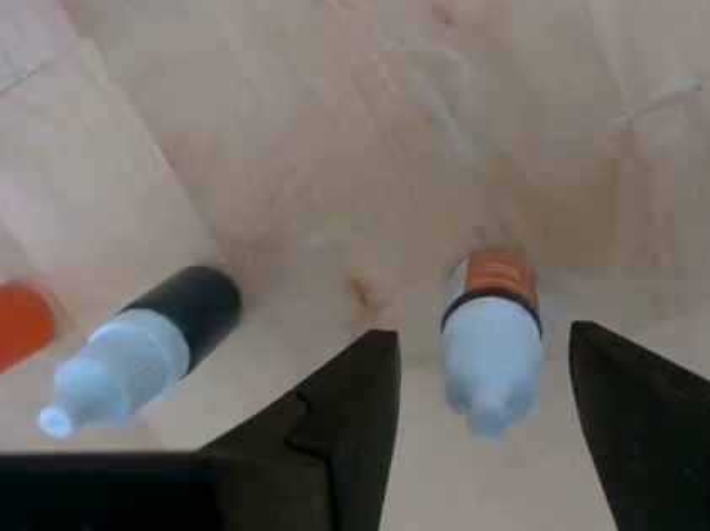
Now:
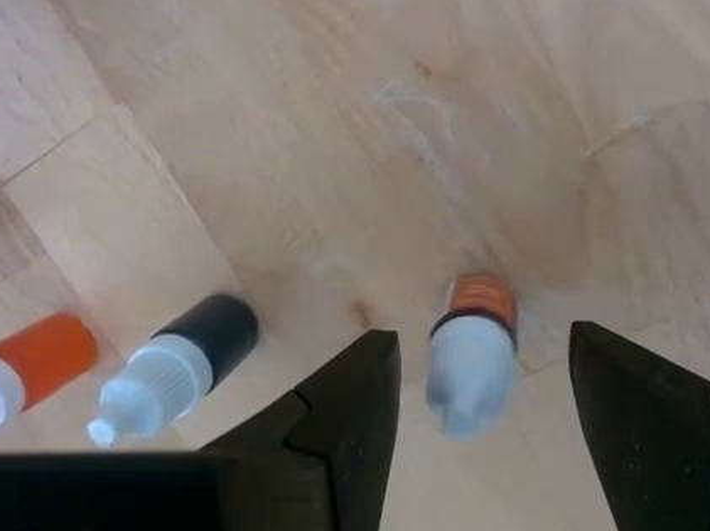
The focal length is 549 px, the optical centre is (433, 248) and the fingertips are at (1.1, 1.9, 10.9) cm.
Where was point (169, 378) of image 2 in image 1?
[139, 360]
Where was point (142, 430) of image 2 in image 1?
[106, 419]
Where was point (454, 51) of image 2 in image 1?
out of view
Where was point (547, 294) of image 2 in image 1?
[569, 277]
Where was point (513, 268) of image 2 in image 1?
[532, 247]
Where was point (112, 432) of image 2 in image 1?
[69, 420]
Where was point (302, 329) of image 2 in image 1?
[293, 307]
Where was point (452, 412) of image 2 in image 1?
[475, 403]
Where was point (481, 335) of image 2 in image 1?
[504, 318]
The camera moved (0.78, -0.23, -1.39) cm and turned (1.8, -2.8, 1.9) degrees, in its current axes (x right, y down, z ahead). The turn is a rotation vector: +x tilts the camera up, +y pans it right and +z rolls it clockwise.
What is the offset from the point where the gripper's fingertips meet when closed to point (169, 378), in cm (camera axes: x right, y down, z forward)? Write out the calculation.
Same point in image 1: (139, 360)
Lens distortion: small
With the camera's turn undone = (139, 360) rotated by (-1.8, 2.8, -1.9) degrees = (175, 384)
Shift in x = 175 - 169 = 6 px, too small to triangulate
Estimated depth ≈ 11.2 cm
Right of the camera = (x - centre x) · depth / focal length = (169 - 433) · 11.2 / 549 = -5.4 cm
Down from the camera = (y - centre y) · depth / focal length = (378 - 248) · 11.2 / 549 = 2.7 cm
From the fingertips = (right, down, depth) - fingertips = (-5.4, 2.7, 11.2) - (1.1, 1.9, 10.9) = (-6.5, 0.8, 0.3) cm
Between the fingers? no
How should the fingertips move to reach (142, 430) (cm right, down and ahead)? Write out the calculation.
Same point in image 1: (106, 419)
Lens distortion: small
With the camera's turn undone = (106, 419) rotated by (-1.8, 2.8, -1.9) degrees = (144, 443)
Shift in y = 443 - 430 = 13 px
Pixels from centre = 443 - 248 = 195 px
Depth = (focal length · move down - pixels from centre · move ahead) / shift = (549 · (-0.23) - 195 · (-1.39)) / 13 = (-126.27 - (-271.05)) / 13 = 144.78 / 13 = 11.1 cm
Right of the camera = (x - centre x) · depth / focal length = (142 - 433) · 11.1 / 549 = -5.9 cm
Down from the camera = (y - centre y) · depth / focal length = (430 - 248) · 11.1 / 549 = 3.7 cm
From the fingertips = (right, down, depth) - fingertips = (-5.9, 3.7, 11.1) - (1.1, 1.9, 10.9) = (-7.0, 1.8, 0.2) cm
Between the fingers? no
